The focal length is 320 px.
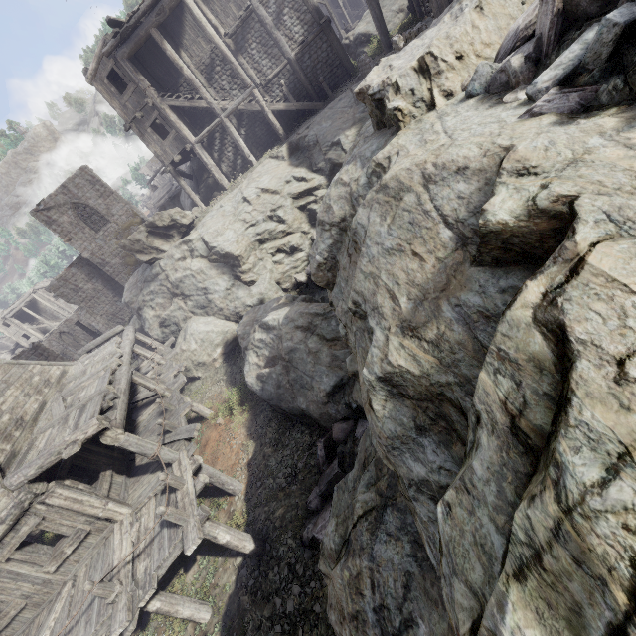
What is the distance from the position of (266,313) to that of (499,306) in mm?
10046

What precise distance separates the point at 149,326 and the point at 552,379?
22100mm

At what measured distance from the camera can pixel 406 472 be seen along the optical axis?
2957 mm

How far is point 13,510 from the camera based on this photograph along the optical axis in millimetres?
7988

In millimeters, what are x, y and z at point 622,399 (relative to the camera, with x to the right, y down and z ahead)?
(1019, 274, 1063)

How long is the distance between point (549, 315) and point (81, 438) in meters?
10.6

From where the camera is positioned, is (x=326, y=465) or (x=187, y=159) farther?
(x=187, y=159)

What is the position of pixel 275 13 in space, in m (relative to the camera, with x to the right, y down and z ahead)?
(-2.34, -16.87, 17.61)

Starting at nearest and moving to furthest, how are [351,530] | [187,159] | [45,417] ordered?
1. [351,530]
2. [45,417]
3. [187,159]

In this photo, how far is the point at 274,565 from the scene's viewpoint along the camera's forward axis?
8391 millimetres

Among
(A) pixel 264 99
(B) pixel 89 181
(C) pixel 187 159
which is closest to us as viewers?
(A) pixel 264 99

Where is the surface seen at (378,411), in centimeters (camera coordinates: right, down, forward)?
(61, 95, 321)

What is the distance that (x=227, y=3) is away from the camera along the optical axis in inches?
683

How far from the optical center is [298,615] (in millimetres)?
7281

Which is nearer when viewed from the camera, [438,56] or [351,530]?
[438,56]

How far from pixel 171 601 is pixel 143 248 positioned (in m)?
16.2

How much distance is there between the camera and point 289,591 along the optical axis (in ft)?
25.4

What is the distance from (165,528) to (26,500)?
3533mm

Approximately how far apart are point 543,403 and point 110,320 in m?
37.8

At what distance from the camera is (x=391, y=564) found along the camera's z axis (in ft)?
13.8

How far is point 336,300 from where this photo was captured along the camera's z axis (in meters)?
5.39

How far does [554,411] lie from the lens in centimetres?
133

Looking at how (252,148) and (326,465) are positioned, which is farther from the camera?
(252,148)
